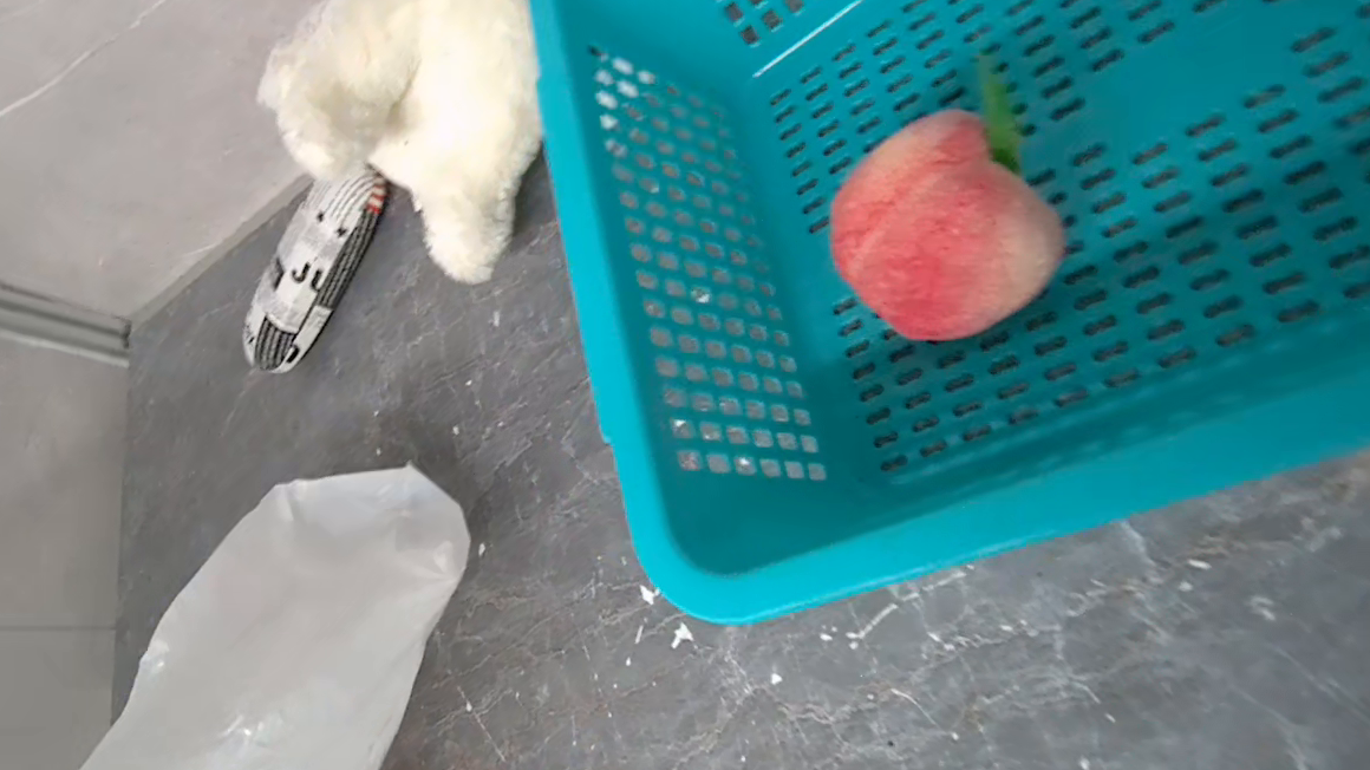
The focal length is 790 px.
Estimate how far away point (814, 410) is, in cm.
30.9
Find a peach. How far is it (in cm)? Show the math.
Position in the image: (941, 233)
Edge pixels: (875, 150), (1005, 317)
Apparent span = sqrt((1005 - 875)^2 + (317 - 150)^2) = 212 px
True span: about 6.4 cm
Depth = focal length * true span / apparent span = 790 * 6.4 / 212 = 23.8 cm
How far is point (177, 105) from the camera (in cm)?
56.3
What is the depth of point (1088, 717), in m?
0.252
